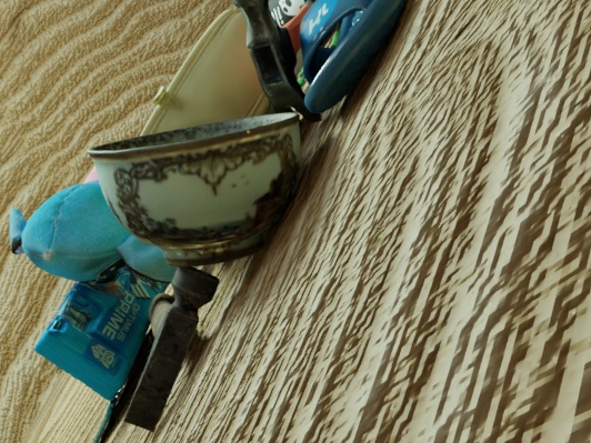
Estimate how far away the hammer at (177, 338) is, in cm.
88.9
